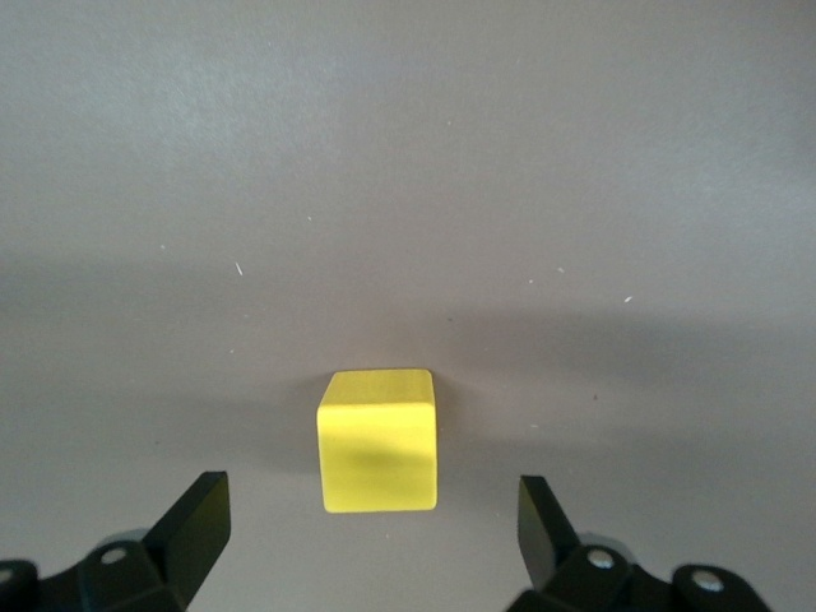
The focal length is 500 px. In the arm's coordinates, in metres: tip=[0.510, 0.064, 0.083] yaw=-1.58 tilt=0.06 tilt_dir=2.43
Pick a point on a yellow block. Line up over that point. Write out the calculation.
Yellow block: at (375, 413)
Spot straight below the gripper: (387, 436)
Offset right in the image ≈ -0.004 m
Offset up in the image ≈ 0.011 m
Image right, in the arm's axes = (cos(yaw), sin(yaw)) = (cos(-1.58), sin(-1.58)) = (-0.009, -1.000)
Image up, in the arm's axes = (-sin(yaw), cos(yaw)) = (1.000, -0.009)
Move = offset right × image right + offset up × image up = -0.004 × (-0.009, -1.000) + 0.011 × (1.000, -0.009) = (0.011, 0.004) m
Goal = tip + move = (0.510, 0.064) + (0.011, 0.004) = (0.521, 0.068) m
Length of the move = √(0.011² + 0.004²) = 0.012 m
Lined up before the move (within 0.02 m)? 0.012 < 0.02, so yes
